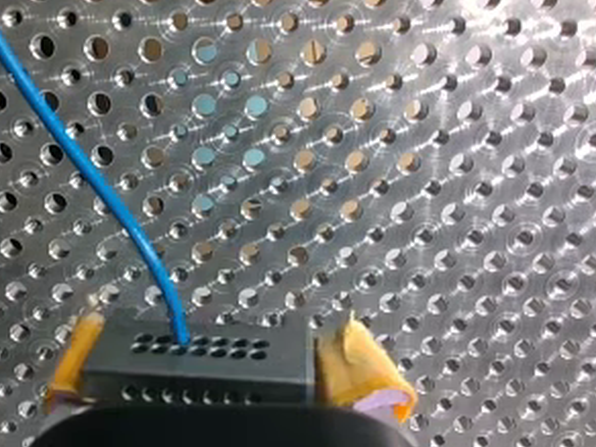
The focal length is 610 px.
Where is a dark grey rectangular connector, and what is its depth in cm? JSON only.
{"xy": [241, 364], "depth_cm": 11.2}
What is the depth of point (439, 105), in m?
0.23
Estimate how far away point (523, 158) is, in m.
0.24
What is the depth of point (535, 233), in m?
0.25
